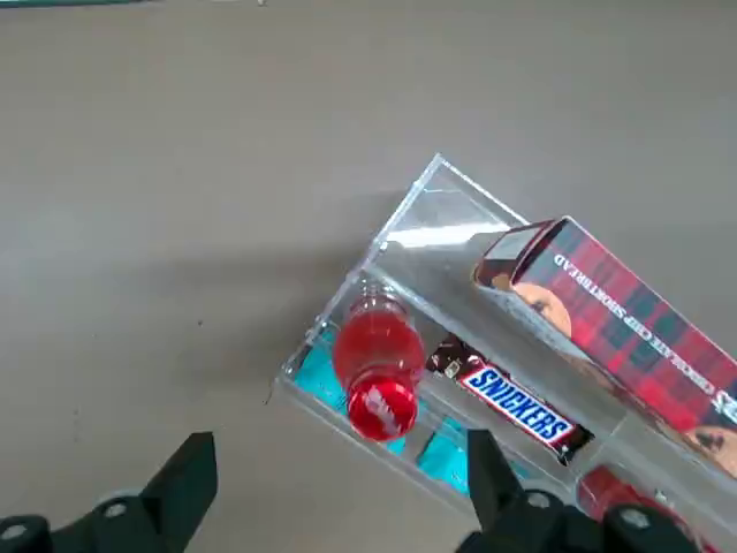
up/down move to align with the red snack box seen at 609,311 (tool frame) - up: 36mm
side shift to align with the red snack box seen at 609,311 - right: 113mm
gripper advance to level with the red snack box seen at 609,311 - 43mm
